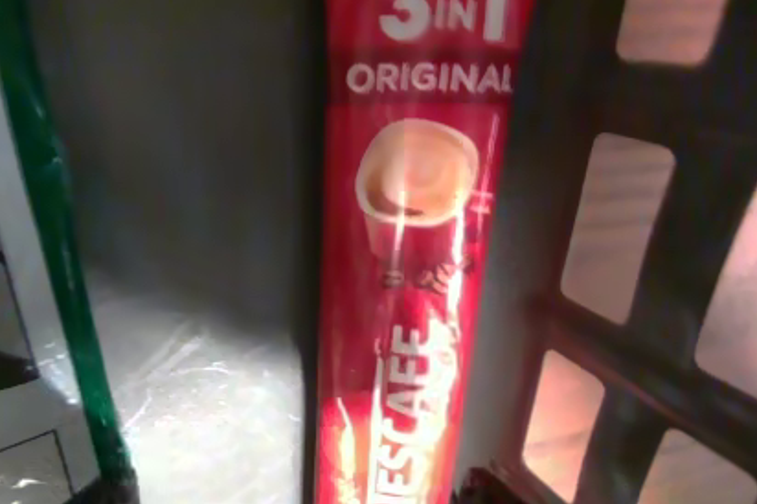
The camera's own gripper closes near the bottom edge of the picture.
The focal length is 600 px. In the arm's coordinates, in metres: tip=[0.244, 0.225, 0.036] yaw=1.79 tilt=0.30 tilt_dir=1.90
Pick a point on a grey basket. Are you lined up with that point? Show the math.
Grey basket: pixel (563, 251)
Going straight down, the gripper lands at: (255, 426)
Error right in the picture ≈ 0.048 m
Error up in the picture ≈ 0.035 m
Picture right, in the arm's axes = (cos(yaw), sin(yaw)) = (cos(1.79), sin(1.79)) = (-0.217, 0.976)
Picture up, in the arm's axes = (-sin(yaw), cos(yaw)) = (-0.976, -0.217)
Move = error right * picture right + error up * picture up = 0.048 * (-0.217, 0.976) + 0.035 * (-0.976, -0.217) = (-0.045, 0.039) m
Target = tip + move = (0.244, 0.225) + (-0.045, 0.039) = (0.199, 0.264) m
Distance to move = sqrt((-0.045)^2 + 0.039^2) = 0.060 m
Lined up (within 0.02 m)? 0.060 >= 0.02, so no
